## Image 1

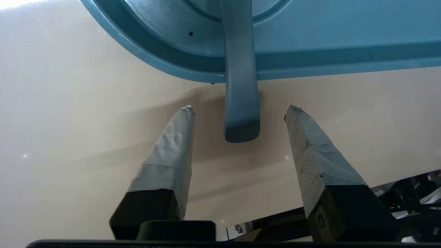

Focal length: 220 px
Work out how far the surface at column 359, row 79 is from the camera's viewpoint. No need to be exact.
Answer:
22 cm.
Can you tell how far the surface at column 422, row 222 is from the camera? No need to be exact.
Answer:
41 cm.
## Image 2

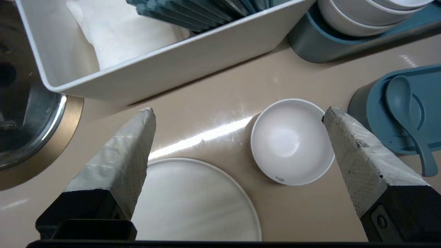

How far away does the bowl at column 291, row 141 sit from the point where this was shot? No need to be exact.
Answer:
39 cm.
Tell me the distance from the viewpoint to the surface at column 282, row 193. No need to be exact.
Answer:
38 cm.
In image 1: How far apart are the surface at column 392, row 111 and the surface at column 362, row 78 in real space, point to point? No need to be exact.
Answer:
6 cm.
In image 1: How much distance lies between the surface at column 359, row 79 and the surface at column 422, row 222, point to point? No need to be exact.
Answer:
38 cm.
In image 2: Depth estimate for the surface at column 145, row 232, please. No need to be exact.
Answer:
37 cm.
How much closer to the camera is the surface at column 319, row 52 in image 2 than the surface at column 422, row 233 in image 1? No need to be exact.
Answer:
7 cm.
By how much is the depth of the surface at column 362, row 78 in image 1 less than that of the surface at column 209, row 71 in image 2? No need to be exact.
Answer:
13 cm.
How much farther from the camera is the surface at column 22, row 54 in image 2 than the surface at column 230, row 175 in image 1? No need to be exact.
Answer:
10 cm.
